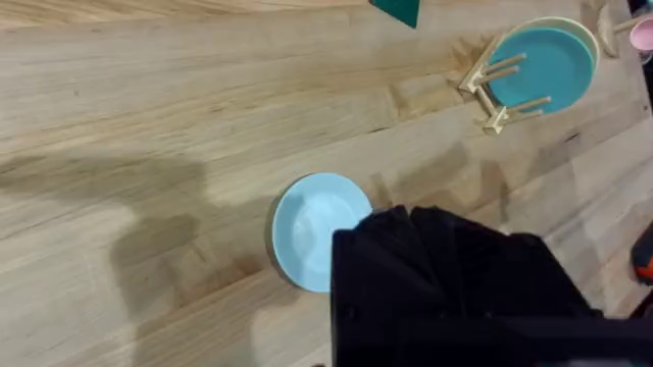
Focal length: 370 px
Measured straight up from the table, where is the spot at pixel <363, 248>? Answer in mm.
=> 217 millimeters.
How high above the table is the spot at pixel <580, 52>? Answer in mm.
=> 117 millimeters.
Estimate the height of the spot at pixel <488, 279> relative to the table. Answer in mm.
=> 246 millimeters.
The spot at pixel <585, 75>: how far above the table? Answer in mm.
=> 111 millimeters.
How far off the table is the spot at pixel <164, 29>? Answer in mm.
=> 0 millimeters.
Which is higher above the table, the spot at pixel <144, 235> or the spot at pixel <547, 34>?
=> The spot at pixel <547, 34>.
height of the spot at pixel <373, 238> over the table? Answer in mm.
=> 215 millimeters.
